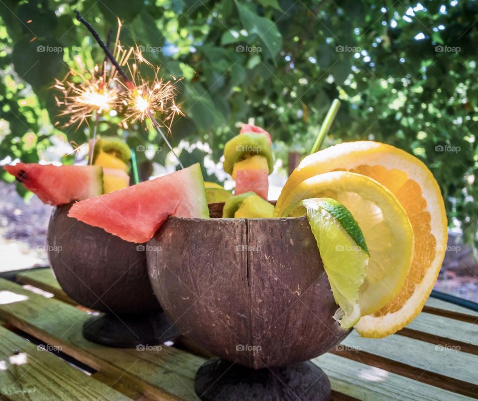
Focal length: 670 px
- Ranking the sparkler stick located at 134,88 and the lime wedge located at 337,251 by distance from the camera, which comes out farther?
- The sparkler stick
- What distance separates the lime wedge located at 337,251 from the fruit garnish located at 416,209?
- Around 7.2 cm
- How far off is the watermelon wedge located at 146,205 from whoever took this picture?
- Around 36.0 cm
